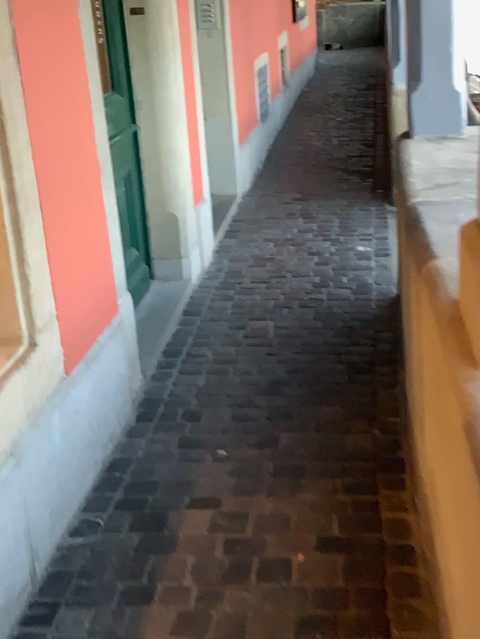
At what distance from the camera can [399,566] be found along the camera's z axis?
2.21 meters

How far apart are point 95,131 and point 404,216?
104 cm

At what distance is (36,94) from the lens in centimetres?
232

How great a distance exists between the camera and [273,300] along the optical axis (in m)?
4.03

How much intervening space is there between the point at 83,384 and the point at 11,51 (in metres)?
0.97

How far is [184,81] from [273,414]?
2034mm

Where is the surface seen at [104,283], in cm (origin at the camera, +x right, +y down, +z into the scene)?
(-43, -12, 291)

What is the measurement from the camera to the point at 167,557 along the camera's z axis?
2.31 meters

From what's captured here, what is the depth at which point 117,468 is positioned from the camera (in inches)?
108

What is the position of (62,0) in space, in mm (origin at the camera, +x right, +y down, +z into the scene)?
(-496, -888, 2482)

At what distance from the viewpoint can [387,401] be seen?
3.04m

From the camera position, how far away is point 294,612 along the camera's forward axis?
2080 millimetres

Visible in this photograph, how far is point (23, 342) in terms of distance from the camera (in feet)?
7.49

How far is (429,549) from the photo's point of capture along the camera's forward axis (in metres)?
1.73

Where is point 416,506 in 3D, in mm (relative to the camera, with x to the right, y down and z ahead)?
(353, 373, 1812)
